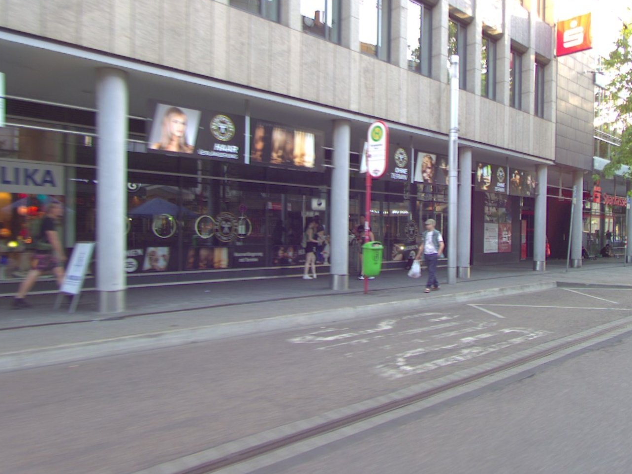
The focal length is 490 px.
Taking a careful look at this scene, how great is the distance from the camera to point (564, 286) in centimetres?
1318

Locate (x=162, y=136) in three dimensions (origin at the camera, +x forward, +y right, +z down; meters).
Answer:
(8.62, -2.68, -1.69)

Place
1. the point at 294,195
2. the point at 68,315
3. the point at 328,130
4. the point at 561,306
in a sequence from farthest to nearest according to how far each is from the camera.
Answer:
the point at 294,195 > the point at 328,130 > the point at 561,306 > the point at 68,315

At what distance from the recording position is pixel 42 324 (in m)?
6.90

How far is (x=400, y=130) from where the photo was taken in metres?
12.7

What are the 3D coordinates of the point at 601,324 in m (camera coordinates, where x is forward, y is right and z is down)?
(8.30, 4.94, 1.46)

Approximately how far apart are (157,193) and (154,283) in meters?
7.06

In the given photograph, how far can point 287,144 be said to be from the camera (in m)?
10.3

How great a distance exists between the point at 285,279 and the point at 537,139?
10209mm

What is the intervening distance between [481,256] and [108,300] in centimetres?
1617

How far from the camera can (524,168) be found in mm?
16851

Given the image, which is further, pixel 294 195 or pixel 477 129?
pixel 294 195

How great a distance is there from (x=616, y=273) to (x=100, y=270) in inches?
654

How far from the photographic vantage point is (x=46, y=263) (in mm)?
8631

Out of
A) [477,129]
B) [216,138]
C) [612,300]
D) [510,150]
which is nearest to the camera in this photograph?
[216,138]

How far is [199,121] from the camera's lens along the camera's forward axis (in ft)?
29.7

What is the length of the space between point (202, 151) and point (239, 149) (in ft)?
2.71

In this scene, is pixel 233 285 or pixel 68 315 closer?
pixel 68 315

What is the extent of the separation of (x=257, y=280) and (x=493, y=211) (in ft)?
41.6

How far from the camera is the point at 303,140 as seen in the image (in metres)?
10.6

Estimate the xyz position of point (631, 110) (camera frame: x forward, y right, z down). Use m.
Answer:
(16.43, 10.87, -4.22)

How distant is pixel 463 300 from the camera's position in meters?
10.4

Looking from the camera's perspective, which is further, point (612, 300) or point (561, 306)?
point (612, 300)
